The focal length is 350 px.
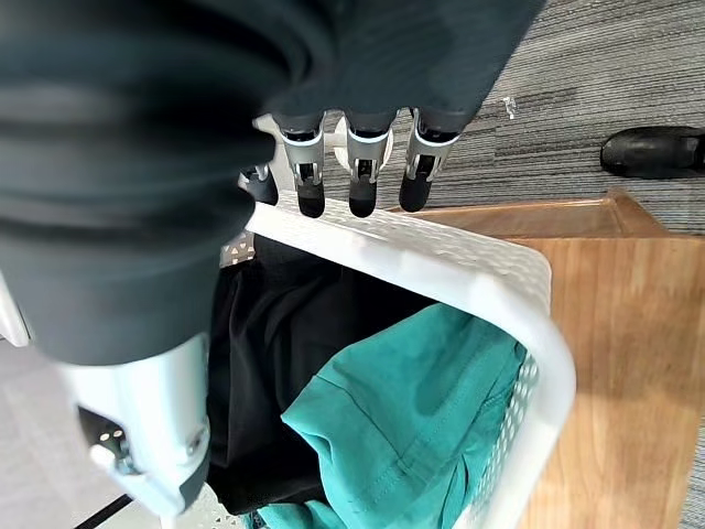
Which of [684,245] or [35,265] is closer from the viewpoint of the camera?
[35,265]

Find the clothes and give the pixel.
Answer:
[408, 408]

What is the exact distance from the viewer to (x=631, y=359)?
229mm

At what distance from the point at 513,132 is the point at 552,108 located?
2.30 inches

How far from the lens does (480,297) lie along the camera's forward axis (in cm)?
13.1

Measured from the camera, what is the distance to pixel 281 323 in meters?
0.27

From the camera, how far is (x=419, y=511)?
19.9 cm

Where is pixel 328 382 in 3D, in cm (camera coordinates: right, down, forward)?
(-0.4, 5.9, 20.0)

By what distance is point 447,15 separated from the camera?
6.1 centimetres

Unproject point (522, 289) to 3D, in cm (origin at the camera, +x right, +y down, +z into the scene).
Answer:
(7.3, 0.3, 13.6)

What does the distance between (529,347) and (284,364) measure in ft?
0.60

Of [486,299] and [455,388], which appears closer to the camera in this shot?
[486,299]

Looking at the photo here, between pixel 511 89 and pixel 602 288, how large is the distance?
460 millimetres

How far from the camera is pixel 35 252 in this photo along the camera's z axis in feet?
0.15

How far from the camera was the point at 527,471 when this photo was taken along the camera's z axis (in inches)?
5.82

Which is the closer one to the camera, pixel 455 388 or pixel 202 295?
pixel 202 295

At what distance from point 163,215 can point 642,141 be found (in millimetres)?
647

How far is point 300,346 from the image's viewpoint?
26.8 centimetres
